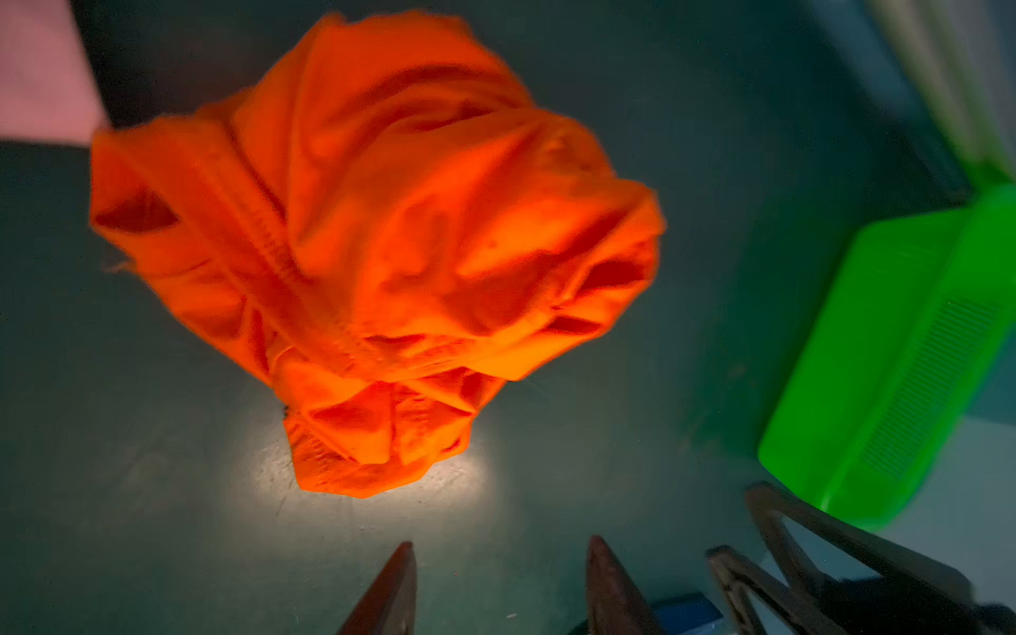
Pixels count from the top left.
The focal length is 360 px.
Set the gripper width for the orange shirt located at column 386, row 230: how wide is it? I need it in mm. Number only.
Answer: 213
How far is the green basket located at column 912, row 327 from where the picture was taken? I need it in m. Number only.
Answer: 0.336
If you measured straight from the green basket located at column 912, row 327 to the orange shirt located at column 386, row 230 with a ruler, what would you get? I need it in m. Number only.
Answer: 0.476
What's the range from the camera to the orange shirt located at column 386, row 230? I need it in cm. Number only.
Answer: 15.4
